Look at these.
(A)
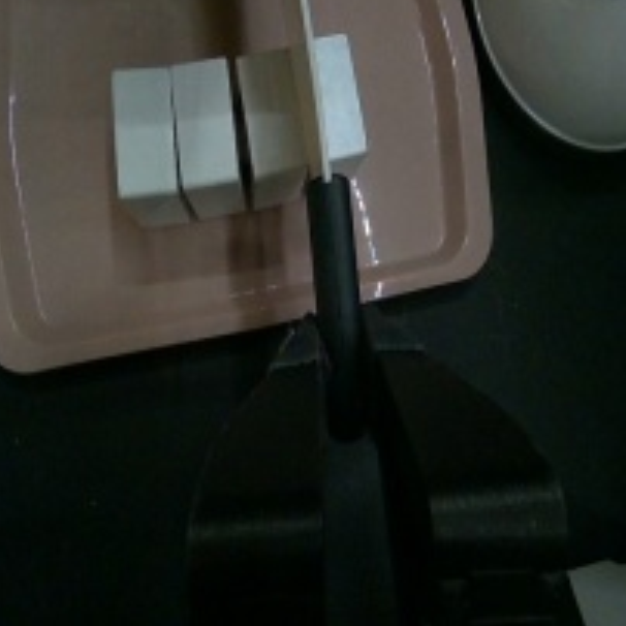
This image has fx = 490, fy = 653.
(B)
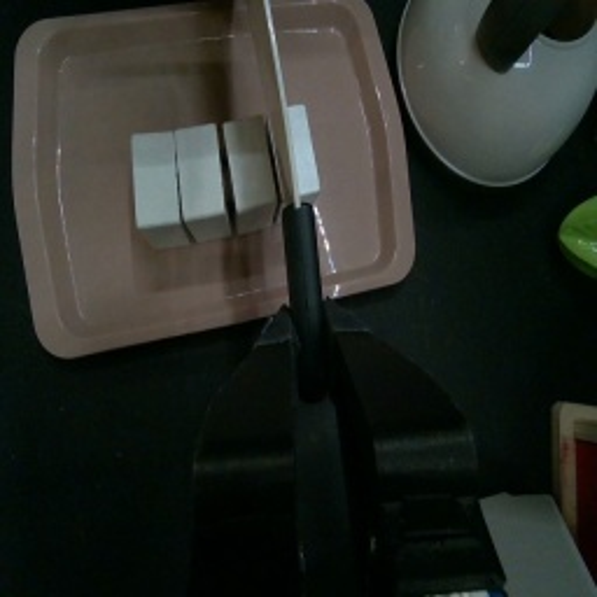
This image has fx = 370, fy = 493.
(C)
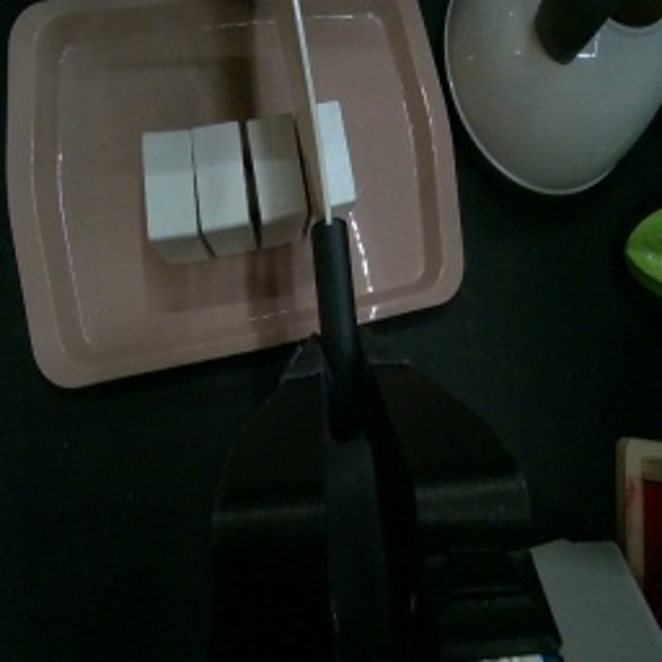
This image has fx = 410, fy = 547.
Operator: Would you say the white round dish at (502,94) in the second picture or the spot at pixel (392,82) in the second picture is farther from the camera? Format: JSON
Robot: {"estimate": "spot at pixel (392,82) in the second picture"}
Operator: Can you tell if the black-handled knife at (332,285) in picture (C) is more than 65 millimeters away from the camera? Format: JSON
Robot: {"estimate": true}
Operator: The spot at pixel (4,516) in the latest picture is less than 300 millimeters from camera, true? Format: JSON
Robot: {"estimate": true}
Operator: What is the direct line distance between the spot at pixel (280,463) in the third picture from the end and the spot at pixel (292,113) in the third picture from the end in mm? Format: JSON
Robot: {"estimate_mm": 105}
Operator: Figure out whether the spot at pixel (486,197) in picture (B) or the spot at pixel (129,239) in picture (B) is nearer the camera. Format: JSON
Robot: {"estimate": "spot at pixel (129,239) in picture (B)"}
